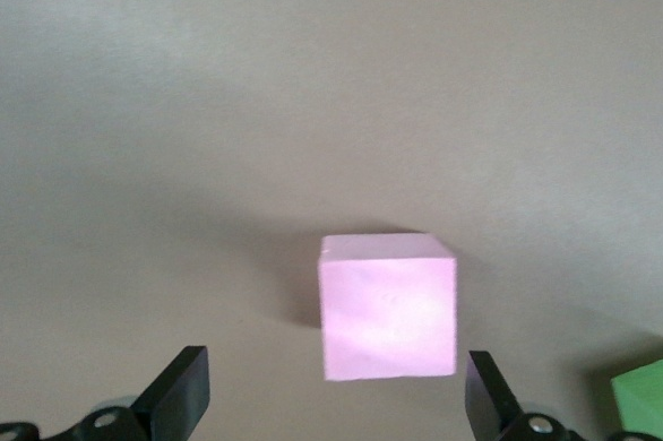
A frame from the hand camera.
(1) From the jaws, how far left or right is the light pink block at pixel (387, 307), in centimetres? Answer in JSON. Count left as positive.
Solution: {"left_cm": -2.0}
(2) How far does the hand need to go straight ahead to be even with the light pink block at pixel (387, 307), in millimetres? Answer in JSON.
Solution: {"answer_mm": 40}
